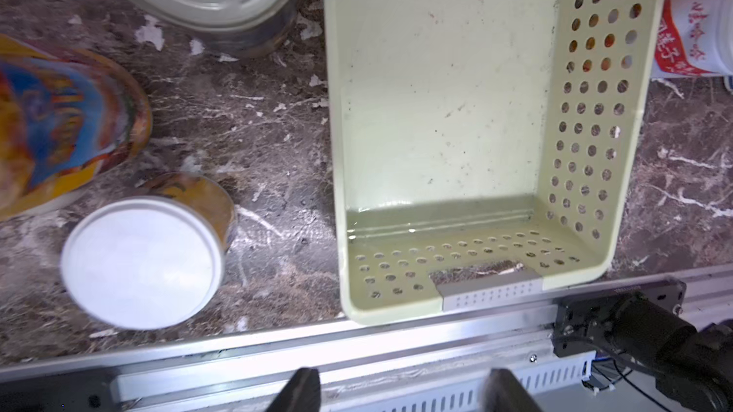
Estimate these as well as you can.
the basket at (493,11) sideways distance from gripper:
6.9 cm right
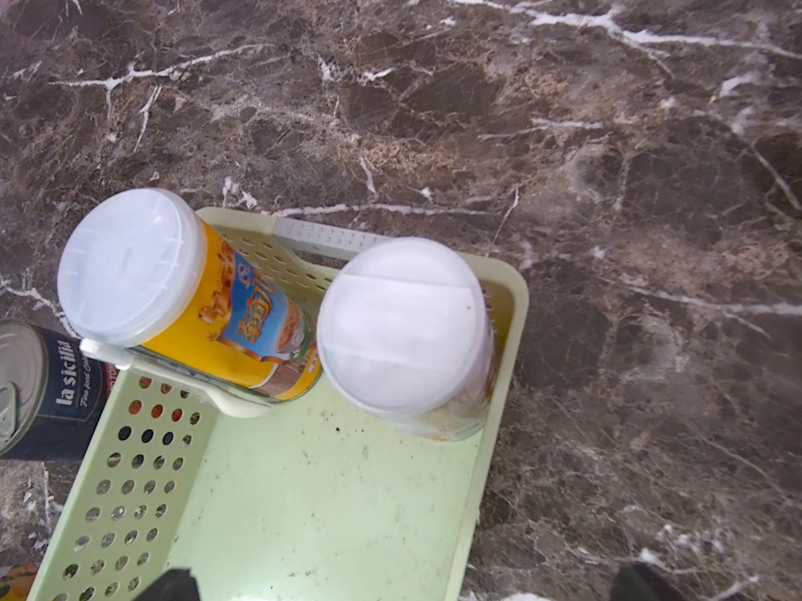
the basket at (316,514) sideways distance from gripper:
5.5 cm left
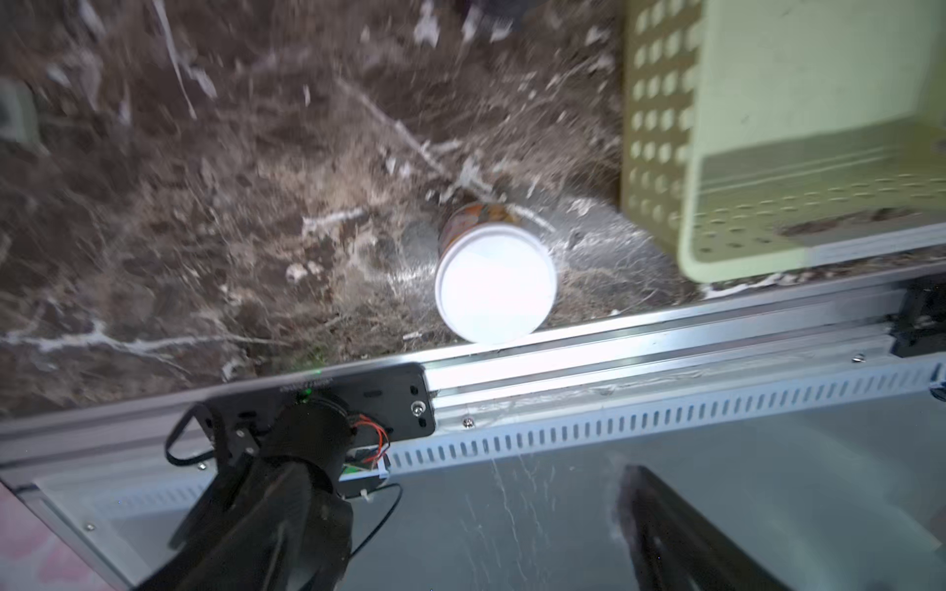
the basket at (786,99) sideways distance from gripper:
20.9 cm right
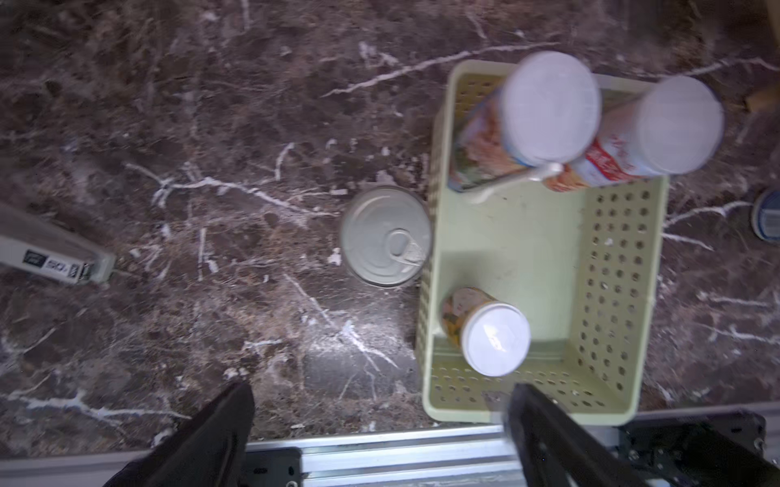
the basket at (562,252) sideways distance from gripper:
21.7 cm right
